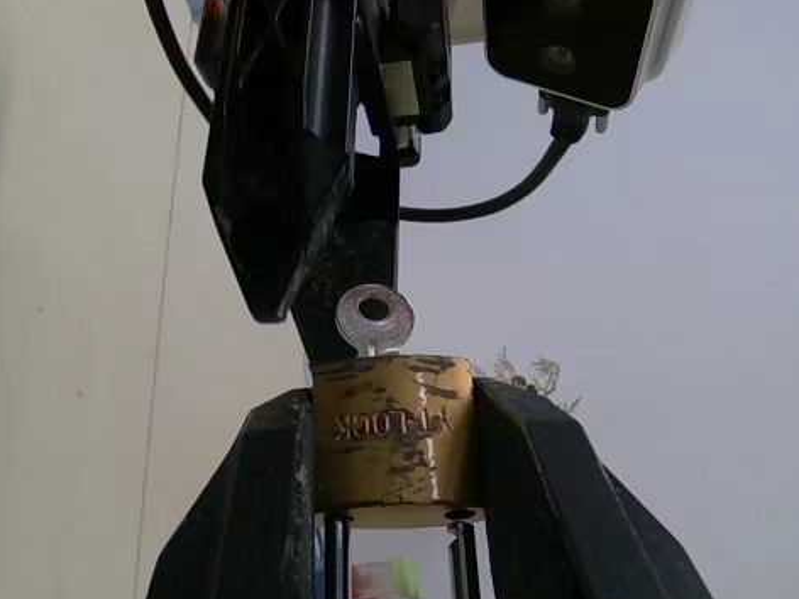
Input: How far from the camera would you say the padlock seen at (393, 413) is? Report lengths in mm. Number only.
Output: 92
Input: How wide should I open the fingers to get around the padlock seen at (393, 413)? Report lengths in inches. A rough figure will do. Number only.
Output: 1
